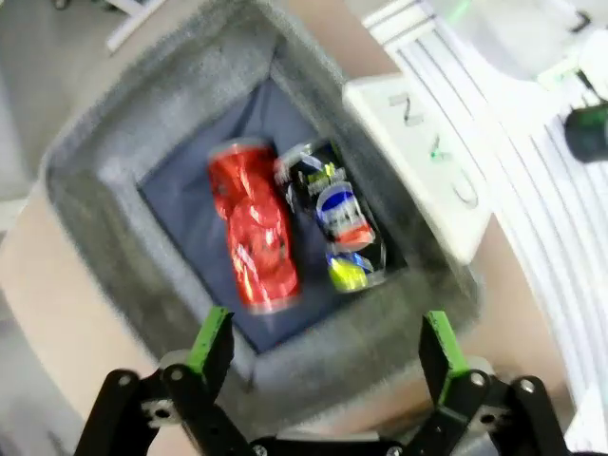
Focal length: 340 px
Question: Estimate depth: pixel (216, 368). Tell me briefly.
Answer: It's roughly 114 mm from the lens.

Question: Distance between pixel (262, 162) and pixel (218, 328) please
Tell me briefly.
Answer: Just about 170 mm.

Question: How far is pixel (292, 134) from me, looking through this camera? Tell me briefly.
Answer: Around 286 mm.

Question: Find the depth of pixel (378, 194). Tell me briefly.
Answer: Looks like 277 mm.

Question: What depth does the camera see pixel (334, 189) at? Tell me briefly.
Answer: 242 mm.

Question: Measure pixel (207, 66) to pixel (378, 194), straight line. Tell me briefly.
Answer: Around 182 mm, point to point.

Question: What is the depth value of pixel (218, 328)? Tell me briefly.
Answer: Depth: 124 mm.

